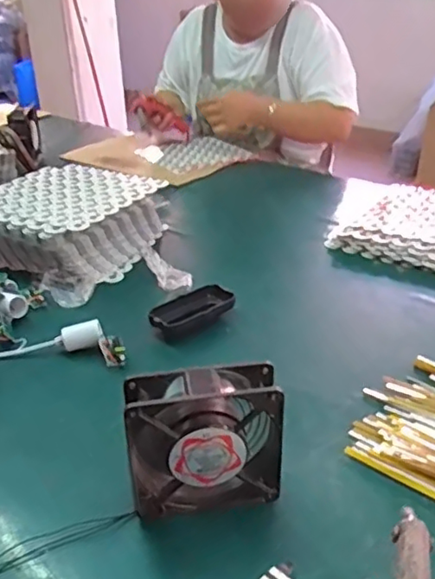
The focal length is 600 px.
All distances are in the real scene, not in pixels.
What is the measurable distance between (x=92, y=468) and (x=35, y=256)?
1.367ft

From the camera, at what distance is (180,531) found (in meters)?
0.478

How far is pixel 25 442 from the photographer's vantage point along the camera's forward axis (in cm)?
60.4

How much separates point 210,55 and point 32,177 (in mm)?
691

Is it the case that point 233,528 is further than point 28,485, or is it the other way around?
point 28,485

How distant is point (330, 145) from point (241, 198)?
1.129 feet

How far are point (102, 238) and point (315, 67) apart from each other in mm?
758

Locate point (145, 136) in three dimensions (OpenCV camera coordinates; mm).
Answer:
(-171, -364, 1448)

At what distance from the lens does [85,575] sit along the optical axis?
449 millimetres

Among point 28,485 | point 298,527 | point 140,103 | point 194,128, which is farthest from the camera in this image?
point 194,128

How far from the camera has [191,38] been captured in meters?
1.532

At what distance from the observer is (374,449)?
1.763 feet

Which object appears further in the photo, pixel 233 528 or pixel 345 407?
pixel 345 407

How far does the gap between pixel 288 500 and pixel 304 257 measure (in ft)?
1.700

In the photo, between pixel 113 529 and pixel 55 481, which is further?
pixel 55 481

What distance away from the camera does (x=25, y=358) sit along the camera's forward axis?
27.93 inches

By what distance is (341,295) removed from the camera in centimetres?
82.0

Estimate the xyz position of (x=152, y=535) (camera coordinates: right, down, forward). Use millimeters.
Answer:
(-52, 199, 476)

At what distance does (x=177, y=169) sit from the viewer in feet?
4.319

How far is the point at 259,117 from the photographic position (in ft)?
4.512

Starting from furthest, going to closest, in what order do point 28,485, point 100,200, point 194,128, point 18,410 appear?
1. point 194,128
2. point 100,200
3. point 18,410
4. point 28,485

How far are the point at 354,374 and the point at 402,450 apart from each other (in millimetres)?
128

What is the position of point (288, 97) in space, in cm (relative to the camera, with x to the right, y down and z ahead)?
(16.8, -45.6, 143.6)
